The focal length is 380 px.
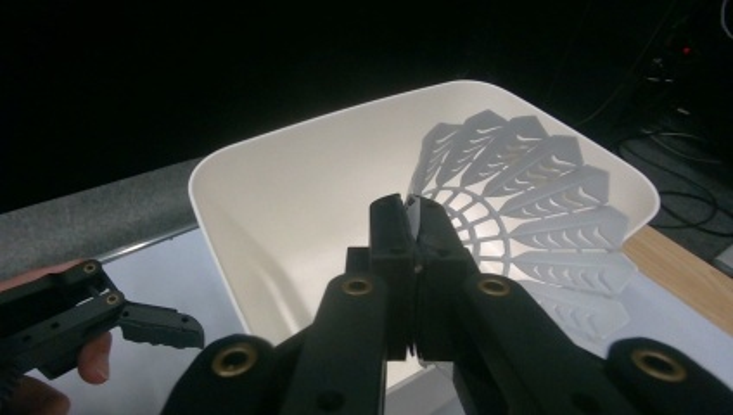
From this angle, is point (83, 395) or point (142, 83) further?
point (142, 83)

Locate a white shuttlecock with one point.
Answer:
(519,215)

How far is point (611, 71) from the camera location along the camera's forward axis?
46.66 inches

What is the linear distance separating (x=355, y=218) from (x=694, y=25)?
190.6cm

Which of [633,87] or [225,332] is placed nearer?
[225,332]

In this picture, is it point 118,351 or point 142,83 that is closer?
point 118,351

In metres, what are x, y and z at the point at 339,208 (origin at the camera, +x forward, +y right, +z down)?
(0.343, -0.024, 0.001)

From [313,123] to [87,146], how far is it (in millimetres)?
1120

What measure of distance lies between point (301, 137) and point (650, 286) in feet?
1.164

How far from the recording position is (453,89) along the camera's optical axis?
32.1cm

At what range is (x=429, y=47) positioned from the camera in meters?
1.403

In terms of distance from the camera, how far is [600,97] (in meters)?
1.253

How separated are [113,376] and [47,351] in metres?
0.145

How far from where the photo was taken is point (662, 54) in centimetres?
147.1

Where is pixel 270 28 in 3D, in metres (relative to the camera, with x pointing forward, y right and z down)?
(1.096, -0.279, -0.523)

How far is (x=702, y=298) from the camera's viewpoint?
1.225ft

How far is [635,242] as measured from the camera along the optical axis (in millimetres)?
422

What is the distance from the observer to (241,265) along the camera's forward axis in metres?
0.284
